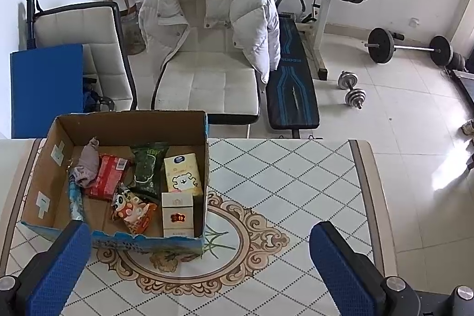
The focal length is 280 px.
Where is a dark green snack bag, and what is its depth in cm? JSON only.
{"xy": [149, 154], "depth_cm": 57.3}
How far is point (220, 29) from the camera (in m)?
1.21
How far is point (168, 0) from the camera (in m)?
1.06
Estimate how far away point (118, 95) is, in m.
1.15
